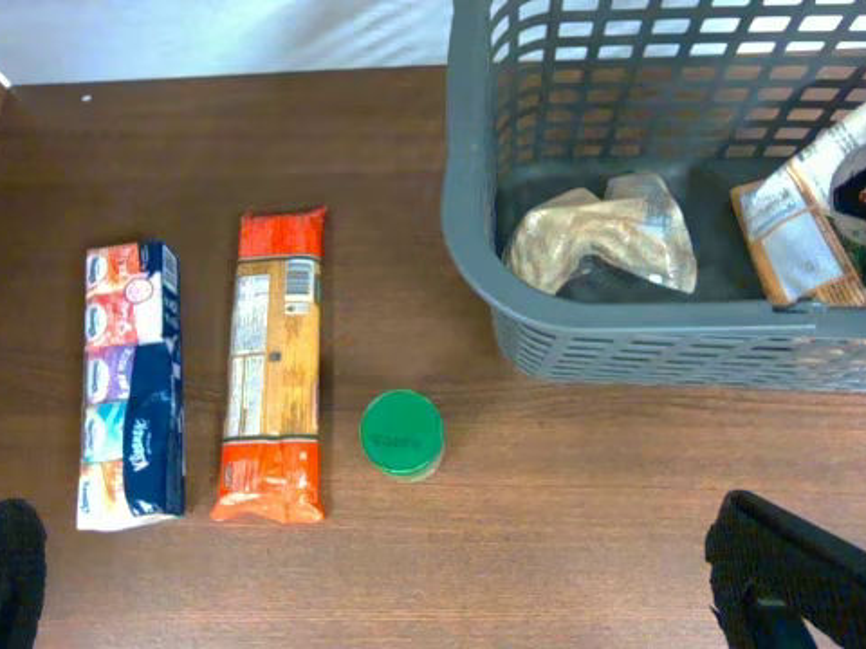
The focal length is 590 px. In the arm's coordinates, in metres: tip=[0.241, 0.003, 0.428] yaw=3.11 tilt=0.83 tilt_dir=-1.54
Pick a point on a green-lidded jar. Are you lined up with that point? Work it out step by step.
Green-lidded jar: pixel (401, 424)
Spot straight below the gripper: (446, 550)
Offset right in the picture ≈ -0.033 m
Offset up in the picture ≈ 0.093 m
Picture right, in the arm's axes = (cos(yaw), sin(yaw)) = (cos(3.11), sin(3.11)) = (-1.000, 0.032)
Picture up, in the arm's axes = (-sin(yaw), cos(yaw)) = (-0.032, -1.000)
Move = offset right × picture right + offset up × picture up = -0.033 × (-1.000, 0.032) + 0.093 × (-0.032, -1.000) = (0.030, -0.094) m
Target = tip + move = (0.241, 0.003) + (0.030, -0.094) = (0.271, -0.091) m
Length of the move = √(0.030² + (-0.094)²) = 0.099 m
Lined up (within 0.02 m)? 0.099 ≥ 0.02, so no
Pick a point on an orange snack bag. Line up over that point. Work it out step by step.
Orange snack bag: pixel (269, 460)
Spot straight below the gripper: (446, 550)
Offset right in the picture ≈ -0.153 m
Offset up in the picture ≈ 0.072 m
Picture right, in the arm's axes = (cos(yaw), sin(yaw)) = (cos(3.11), sin(3.11)) = (-1.000, 0.032)
Picture up, in the arm's axes = (-sin(yaw), cos(yaw)) = (-0.032, -1.000)
Move = offset right × picture right + offset up × picture up = -0.153 × (-1.000, 0.032) + 0.072 × (-0.032, -1.000) = (0.151, -0.077) m
Target = tip + move = (0.241, 0.003) + (0.151, -0.077) = (0.392, -0.074) m
Length of the move = √(0.151² + (-0.077)²) = 0.169 m
Lined up before moving (within 0.02 m)? 0.169 ≥ 0.02, so no
